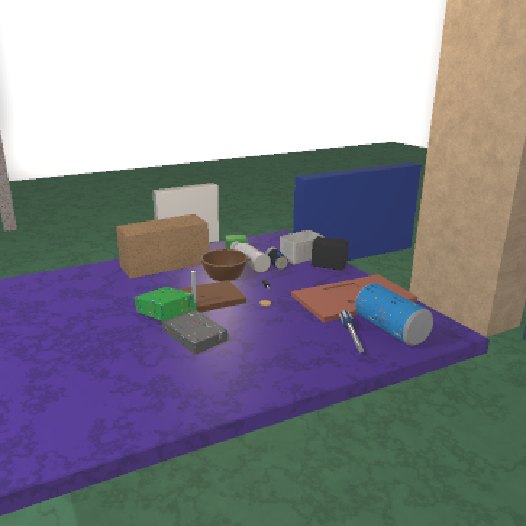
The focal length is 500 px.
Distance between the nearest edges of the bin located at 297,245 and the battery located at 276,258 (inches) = 0.4
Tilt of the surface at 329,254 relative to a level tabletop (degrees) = 90
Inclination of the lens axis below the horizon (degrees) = 22
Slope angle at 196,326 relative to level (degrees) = 0
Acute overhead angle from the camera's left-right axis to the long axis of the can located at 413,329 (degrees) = 59
